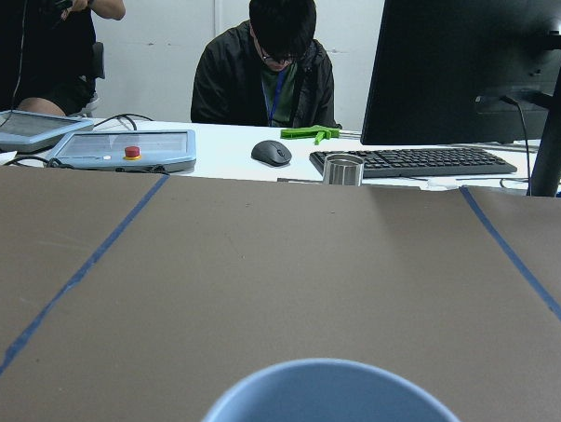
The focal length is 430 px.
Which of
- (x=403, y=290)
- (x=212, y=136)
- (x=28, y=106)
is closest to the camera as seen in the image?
(x=403, y=290)

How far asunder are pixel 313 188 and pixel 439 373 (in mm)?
320

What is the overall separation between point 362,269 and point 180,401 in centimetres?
20.4

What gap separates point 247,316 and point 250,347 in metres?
0.034

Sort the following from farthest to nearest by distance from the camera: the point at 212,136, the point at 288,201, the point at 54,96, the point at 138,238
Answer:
the point at 54,96, the point at 212,136, the point at 288,201, the point at 138,238

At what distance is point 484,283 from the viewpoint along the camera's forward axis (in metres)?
0.386

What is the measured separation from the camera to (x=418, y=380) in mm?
281

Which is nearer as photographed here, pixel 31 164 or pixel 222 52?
pixel 31 164

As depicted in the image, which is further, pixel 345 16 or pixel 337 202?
pixel 345 16

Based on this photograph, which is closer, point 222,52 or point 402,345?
point 402,345

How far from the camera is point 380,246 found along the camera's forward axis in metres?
0.439

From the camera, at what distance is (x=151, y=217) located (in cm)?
47.6

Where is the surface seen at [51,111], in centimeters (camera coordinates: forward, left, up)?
(134.3, 72.0, 31.3)

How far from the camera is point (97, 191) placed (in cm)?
53.3

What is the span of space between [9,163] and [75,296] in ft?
2.192

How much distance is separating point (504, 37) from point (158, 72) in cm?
211.2

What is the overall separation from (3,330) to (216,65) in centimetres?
116.2

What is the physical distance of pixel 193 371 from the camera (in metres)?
0.279

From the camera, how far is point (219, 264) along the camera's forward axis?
0.395m

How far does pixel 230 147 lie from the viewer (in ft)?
3.436

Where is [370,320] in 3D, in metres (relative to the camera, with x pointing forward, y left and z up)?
(0.332, -0.069, -0.084)

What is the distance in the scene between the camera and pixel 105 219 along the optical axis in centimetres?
46.6

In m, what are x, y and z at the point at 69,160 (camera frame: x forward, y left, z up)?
(0.834, 0.412, 0.098)
